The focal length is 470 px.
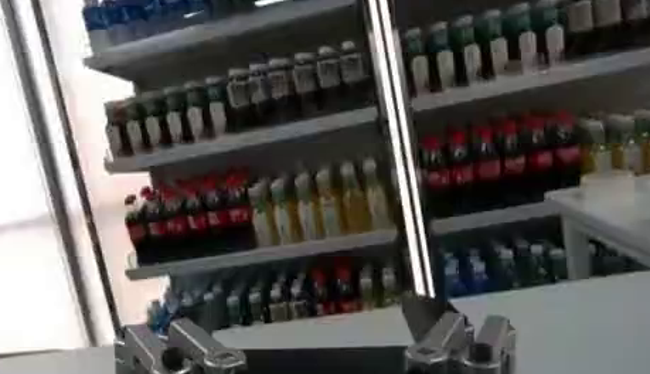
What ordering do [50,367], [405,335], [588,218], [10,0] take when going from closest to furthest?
[405,335] < [50,367] < [588,218] < [10,0]

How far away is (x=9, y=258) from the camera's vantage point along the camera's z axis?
7.557 feet

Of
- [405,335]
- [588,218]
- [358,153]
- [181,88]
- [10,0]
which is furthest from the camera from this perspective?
[10,0]

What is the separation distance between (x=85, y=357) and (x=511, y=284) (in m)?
1.11

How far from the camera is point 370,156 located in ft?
5.65

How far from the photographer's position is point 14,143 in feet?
7.30

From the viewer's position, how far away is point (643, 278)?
1.983 feet

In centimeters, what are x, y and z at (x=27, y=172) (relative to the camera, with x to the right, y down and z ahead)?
(-146.9, -7.4, 223.3)

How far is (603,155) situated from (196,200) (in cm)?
118.5

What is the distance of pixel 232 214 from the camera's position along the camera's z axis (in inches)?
57.29

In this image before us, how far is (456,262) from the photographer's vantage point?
4.703 ft

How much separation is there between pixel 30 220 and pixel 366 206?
181.9 centimetres

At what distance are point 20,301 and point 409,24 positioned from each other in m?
2.30

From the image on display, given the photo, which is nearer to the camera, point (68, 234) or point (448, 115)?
point (448, 115)

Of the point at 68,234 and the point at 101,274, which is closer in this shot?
the point at 101,274

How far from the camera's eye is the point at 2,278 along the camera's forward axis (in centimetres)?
232.2

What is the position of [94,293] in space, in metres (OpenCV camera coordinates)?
(-1.141, 0.527, 2.231)

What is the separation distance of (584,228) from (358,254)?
2.353 ft

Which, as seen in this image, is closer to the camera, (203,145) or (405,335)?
(405,335)

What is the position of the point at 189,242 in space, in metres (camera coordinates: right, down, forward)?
(-0.447, 0.184, 1.514)

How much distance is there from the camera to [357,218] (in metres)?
1.41

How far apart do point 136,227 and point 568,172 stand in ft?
4.32

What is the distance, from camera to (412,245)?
1.28 m
